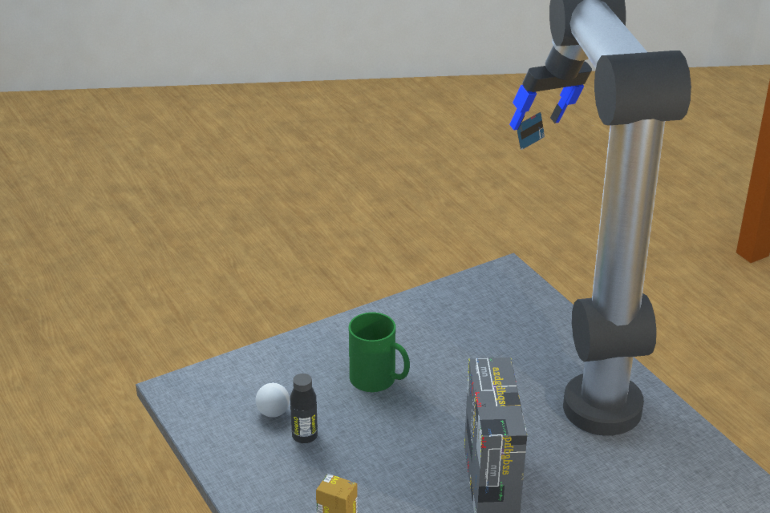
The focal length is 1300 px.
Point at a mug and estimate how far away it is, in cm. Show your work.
Location: (374, 353)
Endpoints: (379, 313), (379, 390)
Size in the image = 390 − 313 = 77 px
Actual size ≈ 13.3 cm
Distance = focal length × actual size / size in the image = 1300 × 13.3 / 77 = 224.5 cm
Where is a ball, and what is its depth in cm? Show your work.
Location: (272, 400)
Endpoints: (272, 383), (272, 417)
Size in the image = 417 − 383 = 34 px
Actual size ≈ 5.5 cm
Distance = focal length × actual size / size in the image = 1300 × 5.5 / 34 = 210.3 cm
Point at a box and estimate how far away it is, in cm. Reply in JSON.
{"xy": [494, 436], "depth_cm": 186.0}
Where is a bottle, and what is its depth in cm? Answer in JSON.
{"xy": [303, 409], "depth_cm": 207.2}
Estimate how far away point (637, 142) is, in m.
1.853
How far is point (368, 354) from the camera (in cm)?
217.1
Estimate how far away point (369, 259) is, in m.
3.710
